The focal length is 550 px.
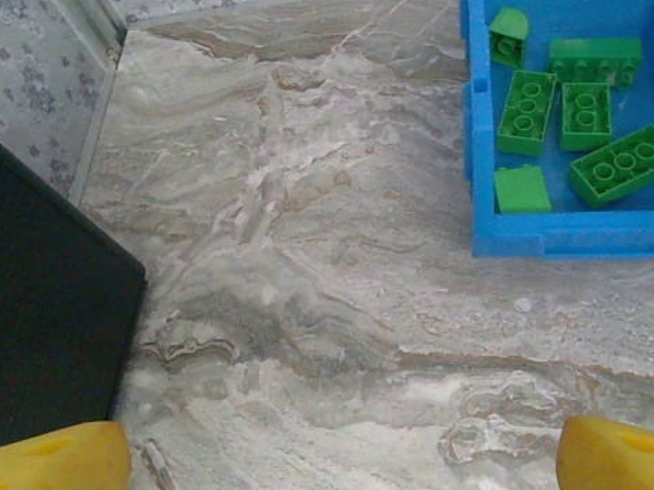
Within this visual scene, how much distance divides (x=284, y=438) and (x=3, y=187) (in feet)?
0.720

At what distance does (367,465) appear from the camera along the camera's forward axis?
33.1cm

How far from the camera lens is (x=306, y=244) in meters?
0.412

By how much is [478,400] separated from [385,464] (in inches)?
2.72

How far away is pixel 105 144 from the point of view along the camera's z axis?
1.669 feet

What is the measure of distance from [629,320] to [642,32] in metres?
0.239

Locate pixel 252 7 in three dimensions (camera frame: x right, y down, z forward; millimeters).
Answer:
(-76, -244, 559)

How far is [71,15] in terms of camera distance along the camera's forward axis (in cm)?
57.0

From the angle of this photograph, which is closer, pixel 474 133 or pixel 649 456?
pixel 649 456

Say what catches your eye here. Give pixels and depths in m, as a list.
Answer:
- containers [603, 236]: 0.316 m

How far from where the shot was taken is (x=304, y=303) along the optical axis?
1.281ft

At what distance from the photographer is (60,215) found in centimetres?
32.2

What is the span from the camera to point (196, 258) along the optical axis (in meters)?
0.428

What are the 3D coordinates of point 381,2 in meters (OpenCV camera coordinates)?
(0.053, -0.233, 0.519)

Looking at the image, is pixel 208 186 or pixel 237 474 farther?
pixel 208 186

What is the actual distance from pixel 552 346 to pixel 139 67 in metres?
0.463

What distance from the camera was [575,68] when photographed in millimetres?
402
